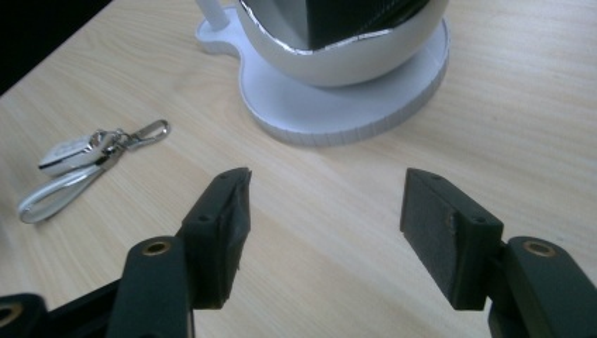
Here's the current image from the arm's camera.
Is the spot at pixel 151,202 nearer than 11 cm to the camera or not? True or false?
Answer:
false
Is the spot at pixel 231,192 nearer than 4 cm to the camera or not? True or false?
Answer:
false
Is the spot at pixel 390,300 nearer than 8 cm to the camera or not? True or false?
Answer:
false
